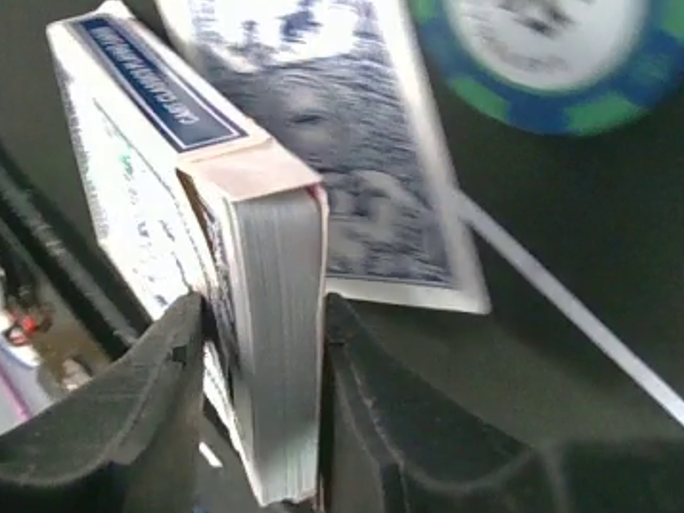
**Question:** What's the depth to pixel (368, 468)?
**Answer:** around 78 millimeters

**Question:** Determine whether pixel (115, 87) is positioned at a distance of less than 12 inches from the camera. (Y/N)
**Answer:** Y

